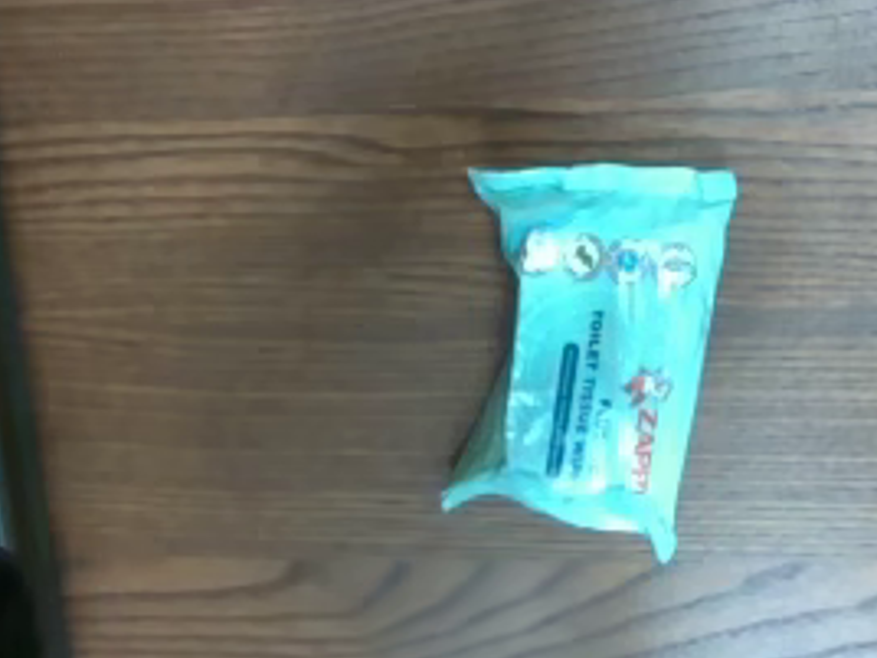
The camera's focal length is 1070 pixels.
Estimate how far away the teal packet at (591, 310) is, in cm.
35.2
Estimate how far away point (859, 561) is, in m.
0.370
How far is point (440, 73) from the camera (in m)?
0.352
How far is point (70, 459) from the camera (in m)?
0.388
